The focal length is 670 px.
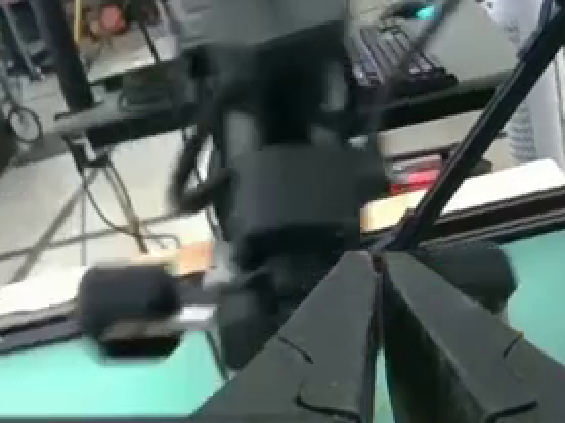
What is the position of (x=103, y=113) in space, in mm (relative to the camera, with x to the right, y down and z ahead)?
(-295, -164, 1106)

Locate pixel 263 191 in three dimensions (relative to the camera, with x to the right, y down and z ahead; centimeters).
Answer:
(-0.8, -0.9, 29.0)

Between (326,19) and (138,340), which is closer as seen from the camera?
(326,19)

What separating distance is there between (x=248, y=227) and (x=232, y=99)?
65mm

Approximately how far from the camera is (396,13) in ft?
4.600

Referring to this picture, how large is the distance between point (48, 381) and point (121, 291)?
459 mm

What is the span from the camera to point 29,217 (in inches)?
141.90

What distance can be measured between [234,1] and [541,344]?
0.405 m

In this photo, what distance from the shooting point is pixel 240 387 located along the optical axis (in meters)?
0.066

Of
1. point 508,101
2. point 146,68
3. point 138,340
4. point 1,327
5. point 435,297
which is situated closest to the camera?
point 435,297

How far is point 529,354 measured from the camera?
7.0 centimetres

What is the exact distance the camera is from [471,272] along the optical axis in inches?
11.91

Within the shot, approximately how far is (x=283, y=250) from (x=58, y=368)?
0.513 m

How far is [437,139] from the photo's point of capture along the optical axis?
178.8cm

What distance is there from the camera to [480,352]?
0.071 metres

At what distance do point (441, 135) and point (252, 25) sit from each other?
1574 millimetres

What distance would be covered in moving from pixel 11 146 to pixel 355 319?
4923 mm

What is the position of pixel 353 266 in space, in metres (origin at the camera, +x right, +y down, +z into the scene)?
(0.011, 0.008, 0.099)

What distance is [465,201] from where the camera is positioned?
774 millimetres

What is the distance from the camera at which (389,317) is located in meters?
0.092

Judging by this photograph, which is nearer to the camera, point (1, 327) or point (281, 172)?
point (281, 172)

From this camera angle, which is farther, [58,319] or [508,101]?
[58,319]

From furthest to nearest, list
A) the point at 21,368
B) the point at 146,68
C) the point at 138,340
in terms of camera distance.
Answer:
the point at 146,68 → the point at 21,368 → the point at 138,340
